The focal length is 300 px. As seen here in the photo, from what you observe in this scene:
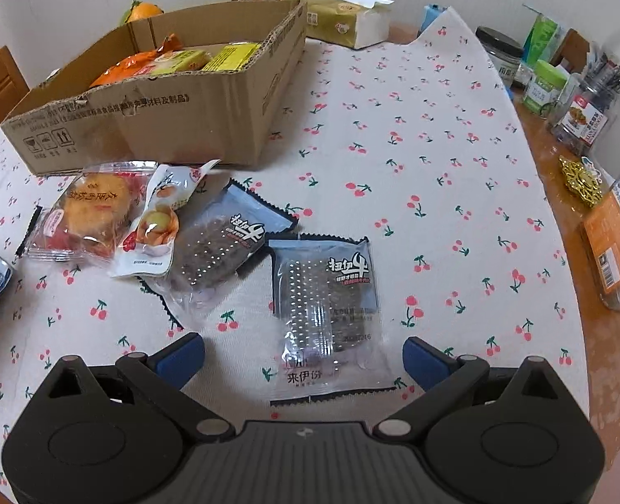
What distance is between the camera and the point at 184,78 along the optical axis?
0.147 metres

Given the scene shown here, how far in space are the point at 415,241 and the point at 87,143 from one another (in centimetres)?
25.6

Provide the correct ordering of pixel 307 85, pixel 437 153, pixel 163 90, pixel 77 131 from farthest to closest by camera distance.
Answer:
pixel 307 85, pixel 437 153, pixel 77 131, pixel 163 90

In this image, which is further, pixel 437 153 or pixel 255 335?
pixel 437 153

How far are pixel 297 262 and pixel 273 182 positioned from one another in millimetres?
74

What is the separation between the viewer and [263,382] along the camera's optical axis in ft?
0.462

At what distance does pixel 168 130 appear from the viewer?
181 millimetres

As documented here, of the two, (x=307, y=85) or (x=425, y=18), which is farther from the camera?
(x=425, y=18)

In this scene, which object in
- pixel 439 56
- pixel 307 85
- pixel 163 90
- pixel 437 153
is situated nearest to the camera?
pixel 163 90

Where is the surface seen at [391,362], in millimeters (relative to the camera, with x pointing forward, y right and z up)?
(148, 42, -57)

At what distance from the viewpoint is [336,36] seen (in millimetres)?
341

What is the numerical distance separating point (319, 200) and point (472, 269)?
110 millimetres

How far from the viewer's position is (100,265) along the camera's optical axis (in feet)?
0.548

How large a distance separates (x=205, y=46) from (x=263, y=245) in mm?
334

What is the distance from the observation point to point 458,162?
0.763ft

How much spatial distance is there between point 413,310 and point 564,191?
9.31 inches

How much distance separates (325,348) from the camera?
0.139 metres

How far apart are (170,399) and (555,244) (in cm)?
27.2

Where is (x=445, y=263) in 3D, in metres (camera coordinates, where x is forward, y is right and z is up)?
(0.181, 0.085, -0.007)

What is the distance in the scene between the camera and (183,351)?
0.110m

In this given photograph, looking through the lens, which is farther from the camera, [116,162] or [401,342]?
[116,162]

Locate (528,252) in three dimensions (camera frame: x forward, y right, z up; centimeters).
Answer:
(18.9, 16.4, 0.2)

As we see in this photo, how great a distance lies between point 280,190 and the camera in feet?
0.673
